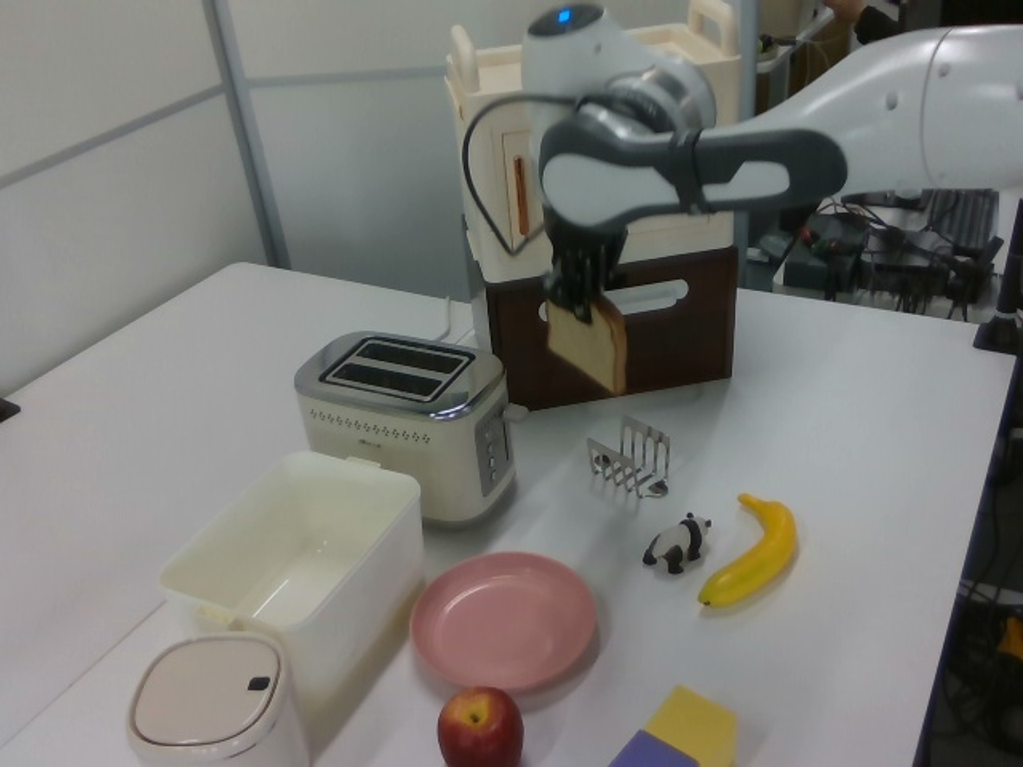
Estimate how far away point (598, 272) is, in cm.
106.6
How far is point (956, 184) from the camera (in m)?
0.676
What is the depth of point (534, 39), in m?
0.844
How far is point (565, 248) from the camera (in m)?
1.001
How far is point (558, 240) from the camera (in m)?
0.999
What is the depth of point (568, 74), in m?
0.847
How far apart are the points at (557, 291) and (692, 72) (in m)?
0.271
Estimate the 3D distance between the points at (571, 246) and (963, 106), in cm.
43.2
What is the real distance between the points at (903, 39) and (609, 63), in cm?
24.7
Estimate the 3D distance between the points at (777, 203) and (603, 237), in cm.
28.8
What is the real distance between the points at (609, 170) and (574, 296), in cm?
28.6
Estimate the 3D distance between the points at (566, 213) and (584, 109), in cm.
8.6
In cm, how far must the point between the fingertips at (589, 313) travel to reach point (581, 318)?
2.6
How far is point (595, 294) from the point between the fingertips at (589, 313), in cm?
2.8
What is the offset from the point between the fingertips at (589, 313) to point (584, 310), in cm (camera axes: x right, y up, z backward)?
-0.7, 0.2, 2.7
